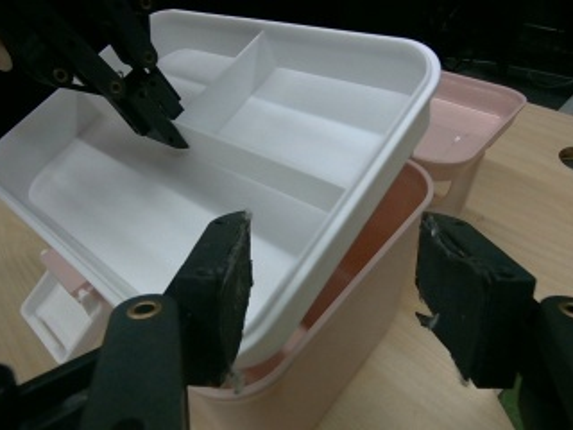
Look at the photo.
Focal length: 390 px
* **the tray at (280, 117) camera depth:** 21 cm
* **distance camera to point (17, 339):** 30 cm
* **measured depth of point (475, 74):** 184 cm
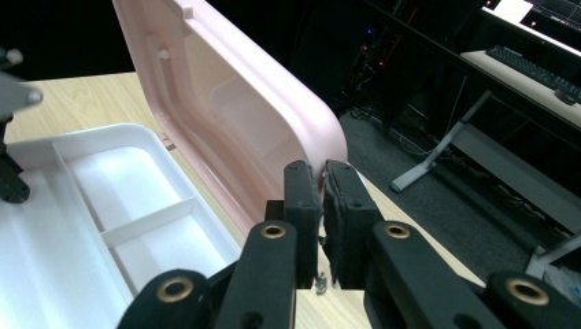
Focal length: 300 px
* **the tray at (124, 178) camera depth:** 27 cm
* **distance camera to point (418, 76):** 176 cm
* **measured depth of point (143, 246):** 23 cm
